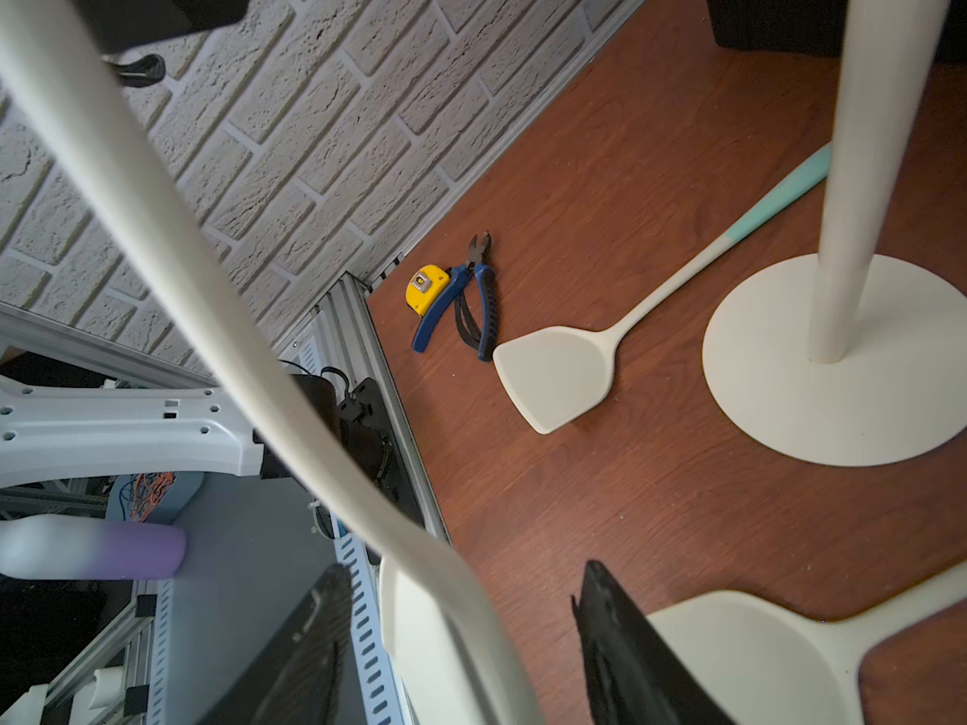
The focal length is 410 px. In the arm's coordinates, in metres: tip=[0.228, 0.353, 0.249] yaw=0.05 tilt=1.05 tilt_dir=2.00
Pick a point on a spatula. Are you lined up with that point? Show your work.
Spatula: pixel (556, 366)
Spot straight below the gripper: (659, 585)
Error right in the picture ≈ -0.049 m
Error up in the picture ≈ 0.156 m
Picture right, in the arm's axes = (cos(yaw), sin(yaw)) = (cos(0.05), sin(0.05)) = (0.999, 0.050)
Picture up, in the arm's axes = (-sin(yaw), cos(yaw)) = (-0.050, 0.999)
Move = error right * picture right + error up * picture up = -0.049 * (0.999, 0.050) + 0.156 * (-0.050, 0.999) = (-0.057, 0.153) m
Target = tip + move = (0.228, 0.353) + (-0.057, 0.153) = (0.171, 0.506) m
Length of the move = sqrt((-0.057)^2 + 0.153^2) = 0.163 m
Lined up (within 0.02 m)? 0.163 >= 0.02, so no
